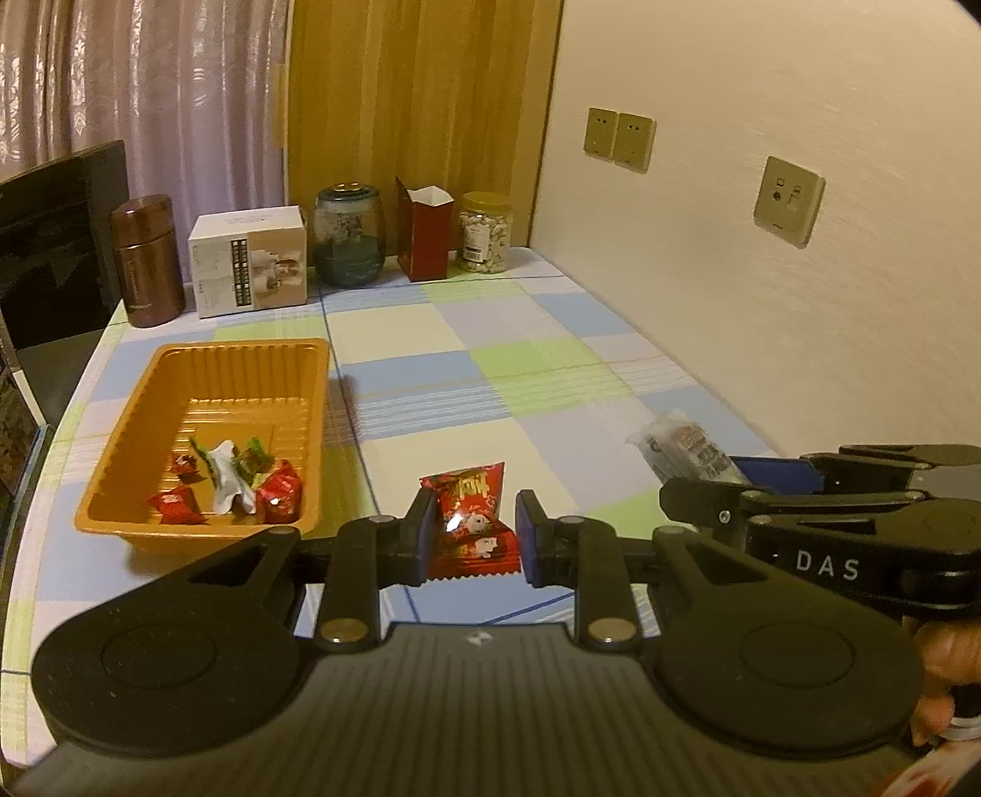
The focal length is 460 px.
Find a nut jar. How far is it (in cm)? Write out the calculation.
Pixel: (485, 211)
Edge pixels: (461, 230), (511, 233)
Apparent span = √((511 − 461)² + (233 − 230)²) = 50 px
Physical span ≈ 9.1 cm
Distance from the camera = focal length × physical span ÷ apparent span = 460 × 9.1 ÷ 50 = 83.7 cm
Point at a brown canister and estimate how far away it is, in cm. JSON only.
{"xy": [145, 241], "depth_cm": 52.9}
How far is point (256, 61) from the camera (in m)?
1.097
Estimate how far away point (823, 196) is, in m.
0.369
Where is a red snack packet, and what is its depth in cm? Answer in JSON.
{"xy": [175, 504], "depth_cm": 32.1}
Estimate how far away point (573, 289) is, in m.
0.829
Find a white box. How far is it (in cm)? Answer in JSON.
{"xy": [246, 255], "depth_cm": 60.5}
